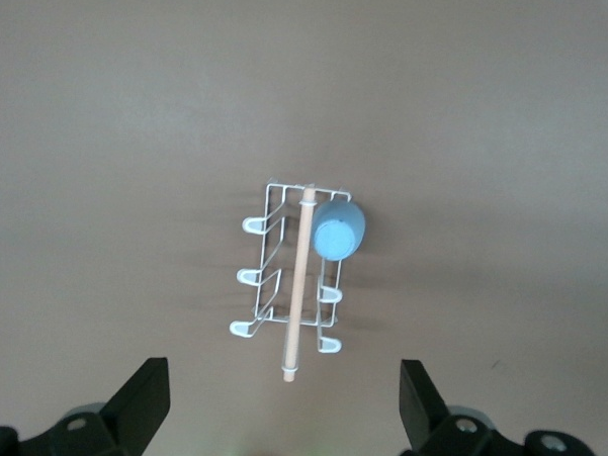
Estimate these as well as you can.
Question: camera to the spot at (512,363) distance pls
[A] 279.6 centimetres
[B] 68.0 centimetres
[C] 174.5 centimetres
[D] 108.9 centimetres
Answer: [B]

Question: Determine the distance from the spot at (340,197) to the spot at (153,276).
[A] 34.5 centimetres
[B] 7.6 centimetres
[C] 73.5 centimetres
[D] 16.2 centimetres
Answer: [A]

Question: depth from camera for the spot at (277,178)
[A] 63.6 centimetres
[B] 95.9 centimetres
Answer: [A]

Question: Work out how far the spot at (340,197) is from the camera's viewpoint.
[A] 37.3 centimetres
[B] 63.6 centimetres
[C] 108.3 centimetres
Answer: [B]

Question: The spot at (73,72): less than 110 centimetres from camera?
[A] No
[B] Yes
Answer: [B]

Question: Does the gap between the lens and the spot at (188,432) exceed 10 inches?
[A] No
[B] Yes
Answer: [B]

